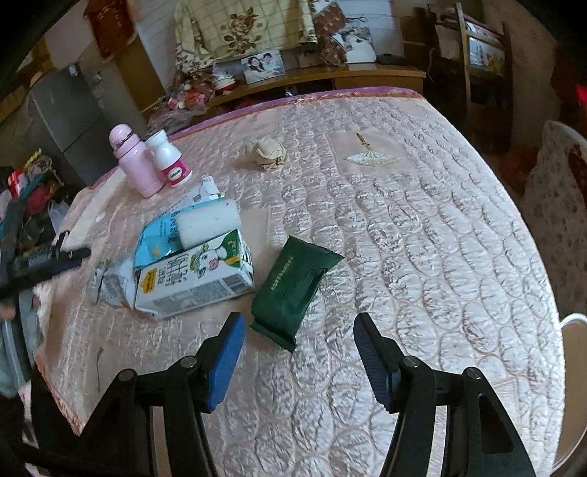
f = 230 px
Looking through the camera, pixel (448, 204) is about 20.0 cm away.
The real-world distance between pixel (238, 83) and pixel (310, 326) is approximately 160.5 cm.
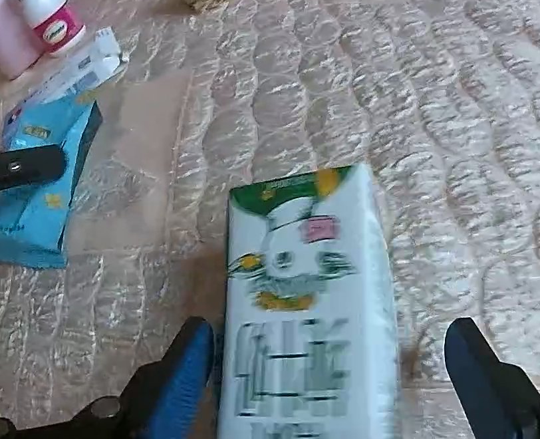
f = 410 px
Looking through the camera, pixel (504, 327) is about 11.9 cm away.
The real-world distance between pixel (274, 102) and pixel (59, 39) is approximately 29.7 cm.
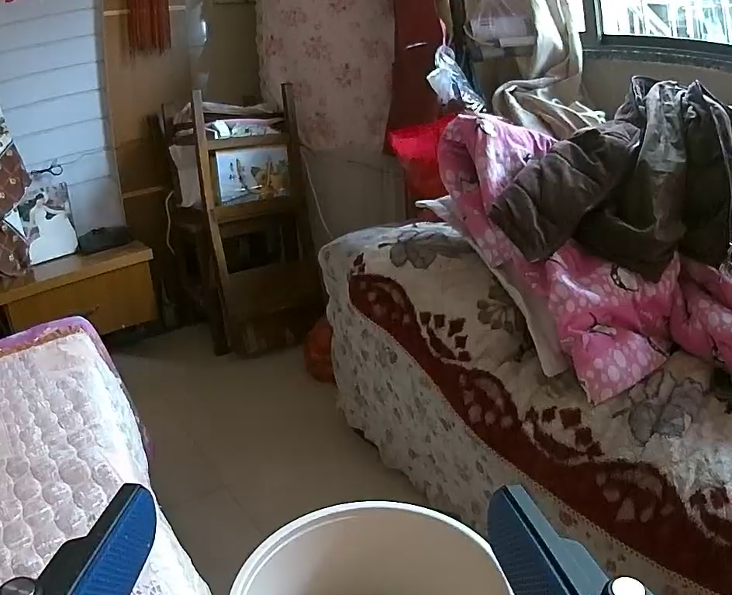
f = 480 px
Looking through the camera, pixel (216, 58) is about 181.8 cm away.
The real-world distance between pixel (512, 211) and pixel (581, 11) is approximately 128.2 cm.
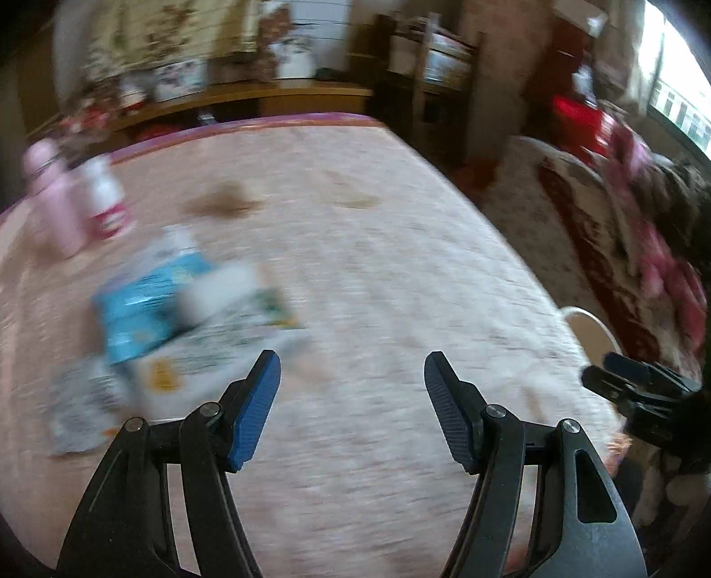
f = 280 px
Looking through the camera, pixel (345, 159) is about 43.6 cm away.
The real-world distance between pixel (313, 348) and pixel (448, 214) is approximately 27.3 cm.
